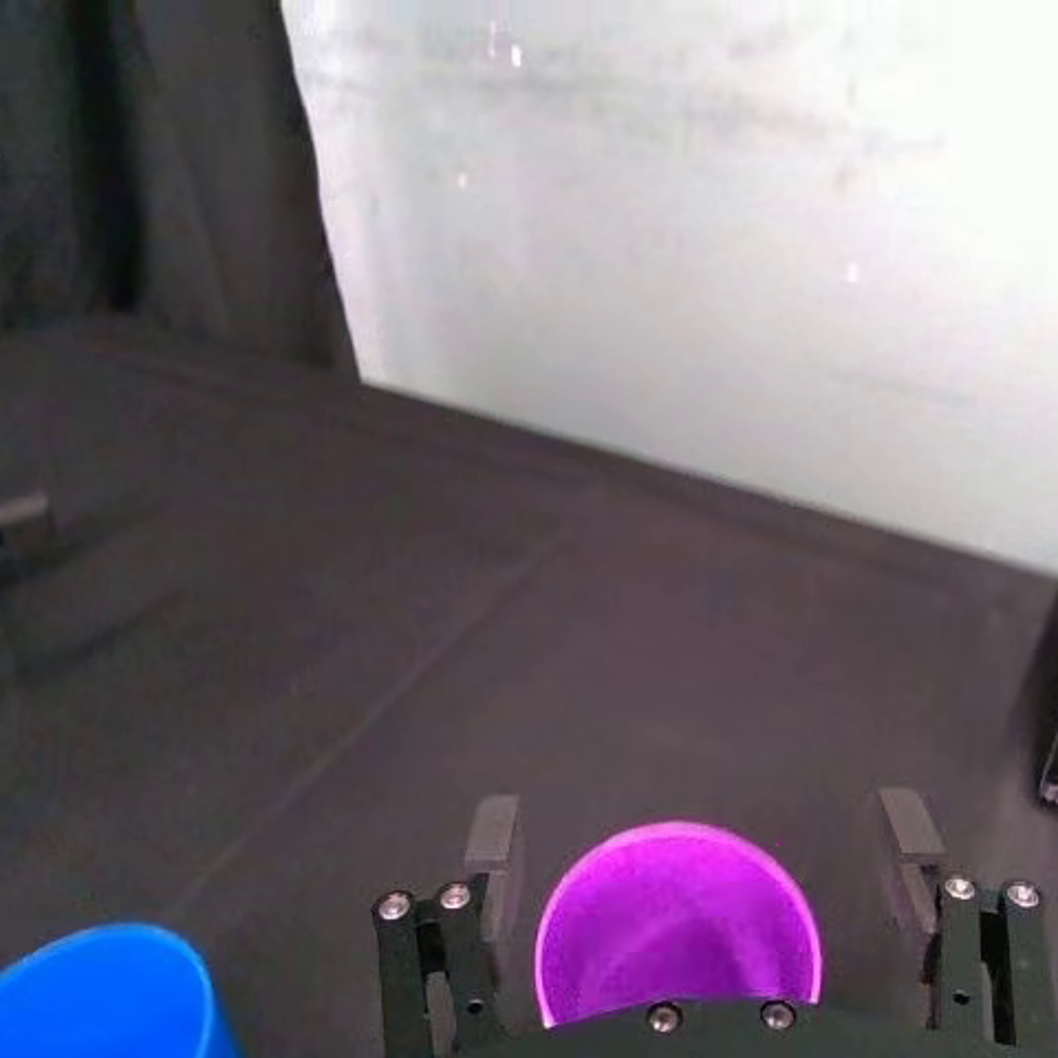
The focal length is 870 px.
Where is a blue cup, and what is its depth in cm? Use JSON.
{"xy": [109, 990], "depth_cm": 22.1}
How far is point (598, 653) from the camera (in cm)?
40.8
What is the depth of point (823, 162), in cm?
65.0
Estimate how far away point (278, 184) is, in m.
0.800
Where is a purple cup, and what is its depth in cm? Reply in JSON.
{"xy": [675, 909], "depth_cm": 23.0}
